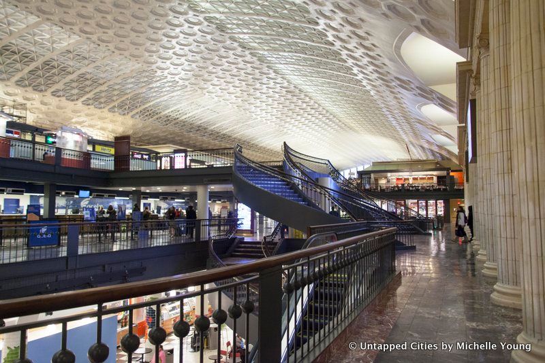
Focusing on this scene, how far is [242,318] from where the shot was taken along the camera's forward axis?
861cm

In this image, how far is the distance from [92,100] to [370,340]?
31403 millimetres

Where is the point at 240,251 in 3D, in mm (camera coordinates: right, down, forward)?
(-1550, 3451, 18266)

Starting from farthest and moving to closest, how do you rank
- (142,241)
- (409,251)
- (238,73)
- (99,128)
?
(99,128)
(238,73)
(142,241)
(409,251)

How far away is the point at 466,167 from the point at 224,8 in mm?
14324

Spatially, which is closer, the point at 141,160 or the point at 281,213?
the point at 281,213

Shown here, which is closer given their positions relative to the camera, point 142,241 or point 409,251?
point 409,251

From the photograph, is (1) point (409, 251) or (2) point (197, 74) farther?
(2) point (197, 74)

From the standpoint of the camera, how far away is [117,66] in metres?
26.4

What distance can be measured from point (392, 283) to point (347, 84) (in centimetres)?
2134

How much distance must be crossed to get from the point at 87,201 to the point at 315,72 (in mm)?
17940

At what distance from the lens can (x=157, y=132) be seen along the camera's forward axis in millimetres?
38281

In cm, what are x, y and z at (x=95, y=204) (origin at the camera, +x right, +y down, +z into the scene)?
(-1242, 165, 2612)

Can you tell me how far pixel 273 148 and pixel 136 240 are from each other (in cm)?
4095

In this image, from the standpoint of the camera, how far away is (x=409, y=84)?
57.9ft

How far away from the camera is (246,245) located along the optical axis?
1856 centimetres

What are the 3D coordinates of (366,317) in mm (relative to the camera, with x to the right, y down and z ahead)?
(1107, 1614, 4410)

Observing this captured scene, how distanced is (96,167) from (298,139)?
33117 millimetres

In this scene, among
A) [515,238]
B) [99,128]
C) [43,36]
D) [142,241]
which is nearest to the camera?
[515,238]

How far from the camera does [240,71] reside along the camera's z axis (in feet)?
93.2

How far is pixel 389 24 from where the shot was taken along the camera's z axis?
522 inches

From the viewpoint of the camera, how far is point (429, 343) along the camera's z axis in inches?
143

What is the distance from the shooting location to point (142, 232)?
14758 mm
